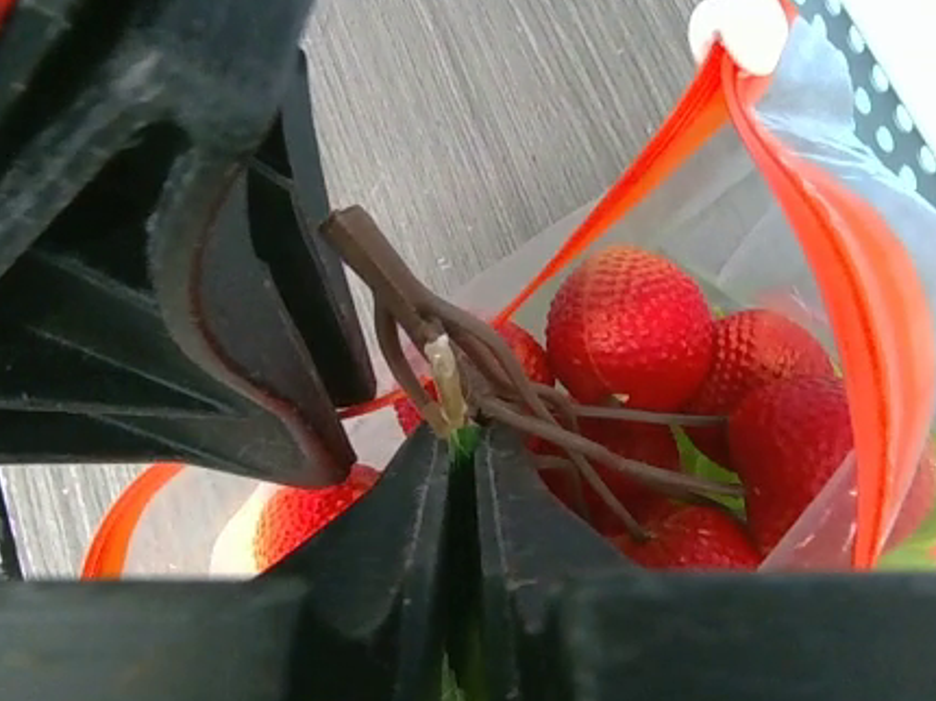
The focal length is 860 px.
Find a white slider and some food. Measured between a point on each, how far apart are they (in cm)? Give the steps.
White slider: at (743, 18), depth ≈ 14.1 cm
Food: at (627, 338), depth ≈ 17.3 cm
Difference in the image plane ≈ 5.5 cm
Depth difference = 17.3 - 14.1 = 3.2 cm
Straight-line distance = √(difference in the image plane² + depth difference²) = √(5.5² + 3.2²) = 6.4 cm
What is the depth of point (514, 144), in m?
0.34
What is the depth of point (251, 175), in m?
0.12
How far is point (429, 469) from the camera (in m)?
0.12
